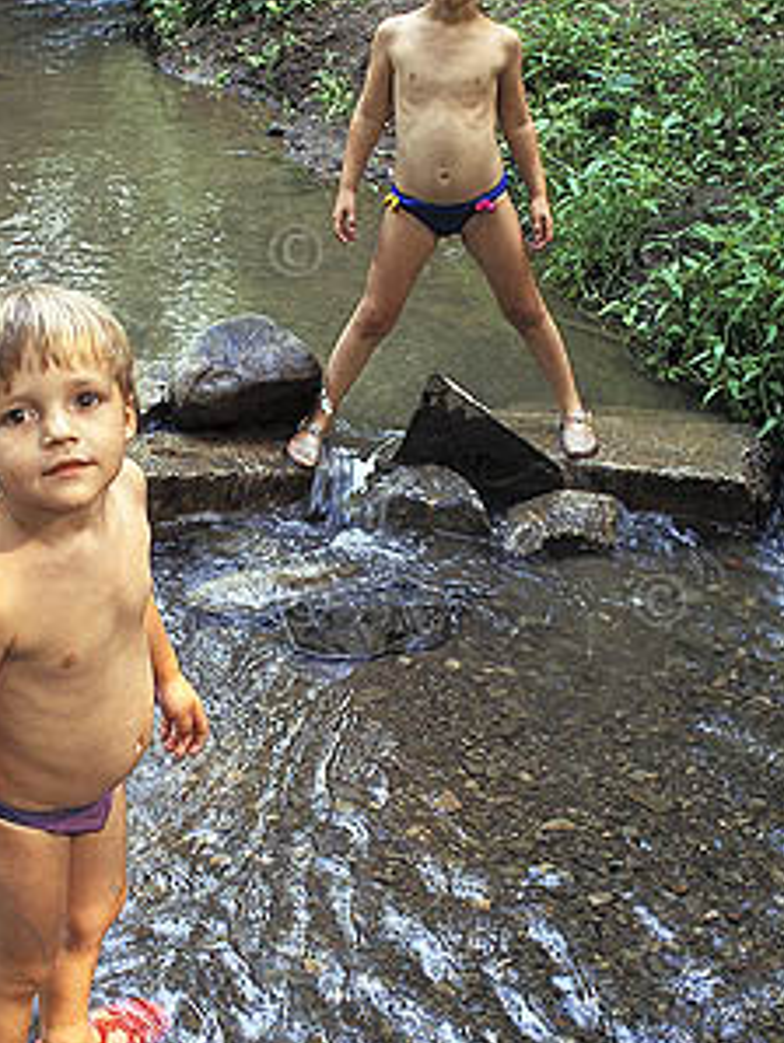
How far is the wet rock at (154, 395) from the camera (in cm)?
459.0
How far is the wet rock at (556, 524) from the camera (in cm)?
417.6
